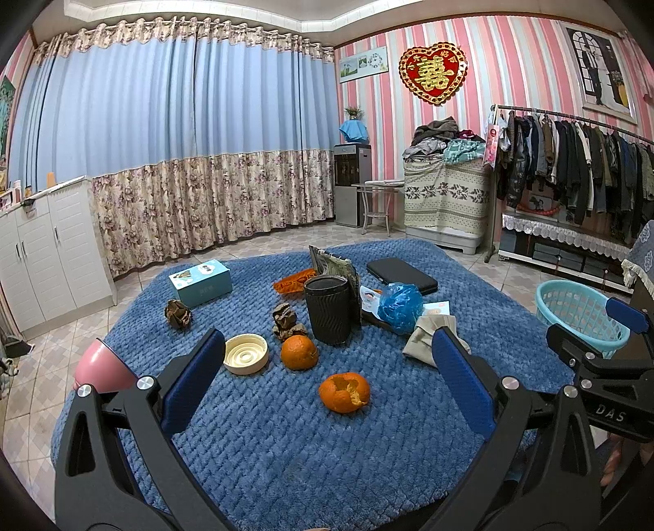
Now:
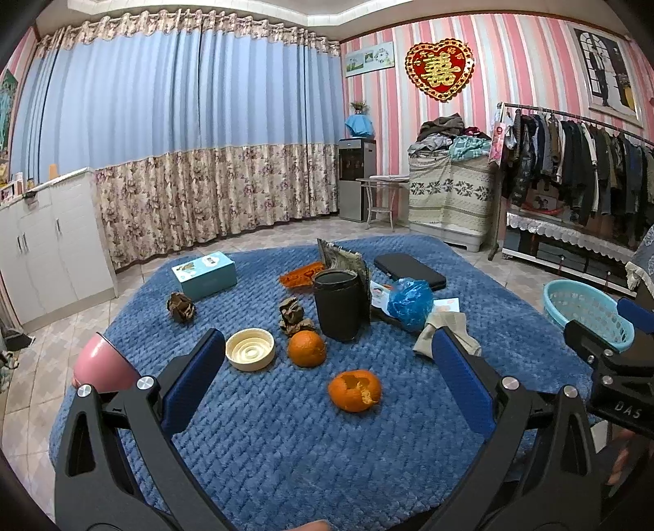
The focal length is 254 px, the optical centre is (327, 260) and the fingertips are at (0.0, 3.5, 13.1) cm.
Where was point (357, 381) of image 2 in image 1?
[347, 383]
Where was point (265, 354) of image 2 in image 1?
[259, 358]
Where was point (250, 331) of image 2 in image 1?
[245, 336]
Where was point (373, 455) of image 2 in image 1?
[362, 454]
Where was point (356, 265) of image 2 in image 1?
[346, 271]
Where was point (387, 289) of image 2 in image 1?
[378, 294]
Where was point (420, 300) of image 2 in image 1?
[410, 303]
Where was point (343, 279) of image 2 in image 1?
[333, 285]
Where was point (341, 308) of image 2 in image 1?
[331, 313]
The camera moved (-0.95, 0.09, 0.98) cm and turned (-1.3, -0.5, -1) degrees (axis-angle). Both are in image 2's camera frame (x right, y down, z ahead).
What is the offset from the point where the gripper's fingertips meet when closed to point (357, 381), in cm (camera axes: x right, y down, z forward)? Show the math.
In image 1: (347, 383)
Lens distortion: too large to triangulate
Depth by eye ≈ 21.5 cm
Right of the camera ≈ 2.8 cm
Down from the camera ≈ 11.3 cm
From the fingertips = (right, down, depth) - fingertips = (2.8, 11.3, 21.5) - (0.0, 3.5, 13.1) = (2.8, 7.8, 8.4) cm
Between the fingers? no
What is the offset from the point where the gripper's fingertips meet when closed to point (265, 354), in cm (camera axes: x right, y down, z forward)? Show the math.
In image 1: (259, 358)
Lens distortion: small
Without the rotation = (259, 358) rotated by (1.3, 0.5, 1) degrees = (260, 350)
Parallax in x = 260 - 265 = -5 px, too small to triangulate
Depth by eye ≈ 26.4 cm
Right of the camera ≈ -6.9 cm
Down from the camera ≈ 10.6 cm
From the fingertips = (right, down, depth) - fingertips = (-6.9, 10.6, 26.4) - (0.0, 3.5, 13.1) = (-6.9, 7.1, 13.3) cm
Between the fingers? no
